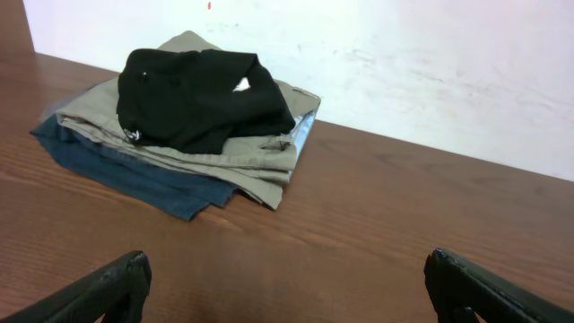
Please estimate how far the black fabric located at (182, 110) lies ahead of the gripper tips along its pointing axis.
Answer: Roughly 25.5 cm.
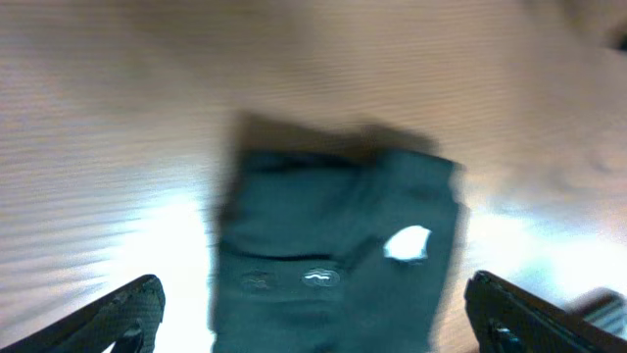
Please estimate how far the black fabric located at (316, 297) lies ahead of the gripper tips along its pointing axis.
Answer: Roughly 9.7 cm.
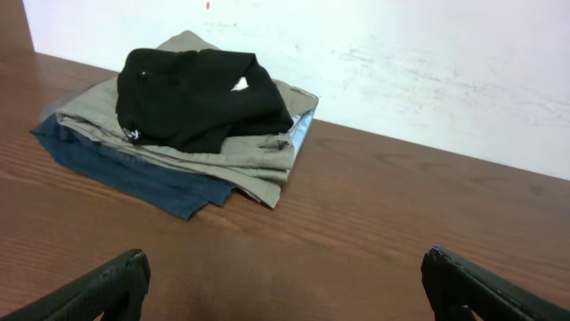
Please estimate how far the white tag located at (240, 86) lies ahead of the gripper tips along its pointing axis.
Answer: Roughly 34.8 cm.
